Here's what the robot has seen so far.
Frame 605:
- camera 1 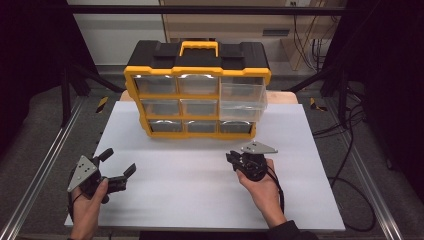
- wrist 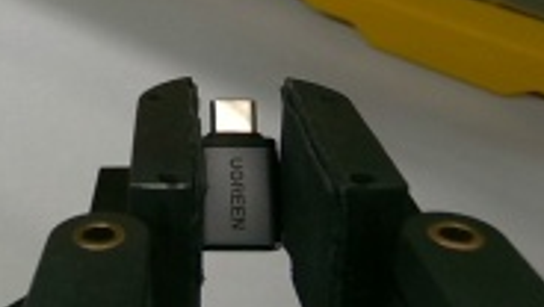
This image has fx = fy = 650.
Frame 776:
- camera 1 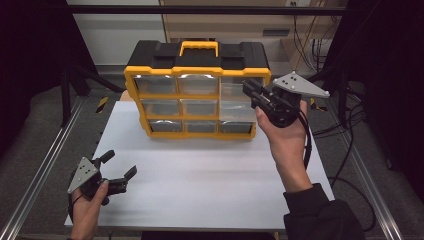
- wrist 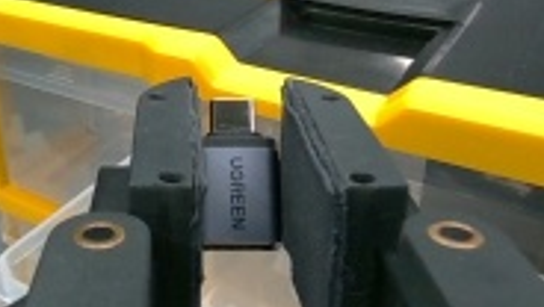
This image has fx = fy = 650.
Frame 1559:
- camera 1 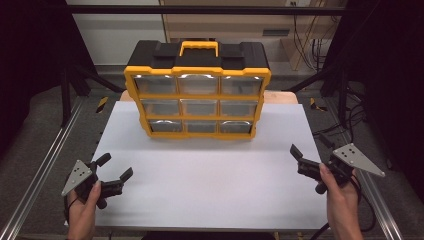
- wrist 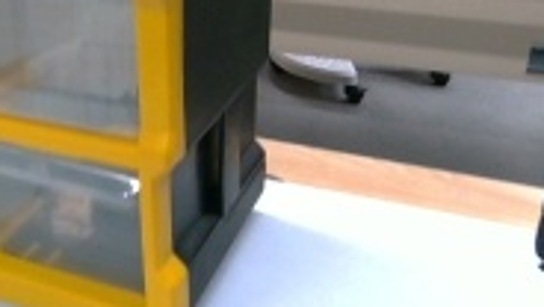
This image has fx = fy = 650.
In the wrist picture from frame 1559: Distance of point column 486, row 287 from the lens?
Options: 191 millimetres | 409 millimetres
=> 409 millimetres
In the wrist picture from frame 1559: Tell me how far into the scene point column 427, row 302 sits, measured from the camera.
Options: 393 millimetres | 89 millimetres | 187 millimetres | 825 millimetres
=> 393 millimetres
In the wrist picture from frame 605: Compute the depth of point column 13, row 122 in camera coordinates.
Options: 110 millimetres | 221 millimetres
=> 221 millimetres
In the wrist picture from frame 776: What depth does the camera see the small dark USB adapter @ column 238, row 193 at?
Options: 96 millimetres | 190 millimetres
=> 96 millimetres
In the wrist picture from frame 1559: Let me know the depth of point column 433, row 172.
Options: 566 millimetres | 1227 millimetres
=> 566 millimetres
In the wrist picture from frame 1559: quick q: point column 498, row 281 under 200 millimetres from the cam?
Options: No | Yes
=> No
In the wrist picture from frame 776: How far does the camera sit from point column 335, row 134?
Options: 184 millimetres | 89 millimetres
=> 89 millimetres
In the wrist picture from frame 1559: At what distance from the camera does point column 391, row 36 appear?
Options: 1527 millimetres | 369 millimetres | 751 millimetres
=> 1527 millimetres
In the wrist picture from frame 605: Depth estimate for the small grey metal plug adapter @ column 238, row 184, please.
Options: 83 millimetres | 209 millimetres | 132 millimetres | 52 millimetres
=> 83 millimetres
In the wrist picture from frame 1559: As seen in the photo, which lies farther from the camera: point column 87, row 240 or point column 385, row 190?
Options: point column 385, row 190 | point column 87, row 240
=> point column 385, row 190
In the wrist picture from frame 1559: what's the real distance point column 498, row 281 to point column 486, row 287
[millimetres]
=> 10 millimetres
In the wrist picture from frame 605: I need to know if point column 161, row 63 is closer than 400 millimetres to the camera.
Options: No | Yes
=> Yes
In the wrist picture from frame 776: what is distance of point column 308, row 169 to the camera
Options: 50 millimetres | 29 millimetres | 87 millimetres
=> 87 millimetres
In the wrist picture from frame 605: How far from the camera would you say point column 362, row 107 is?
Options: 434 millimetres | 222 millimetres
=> 222 millimetres
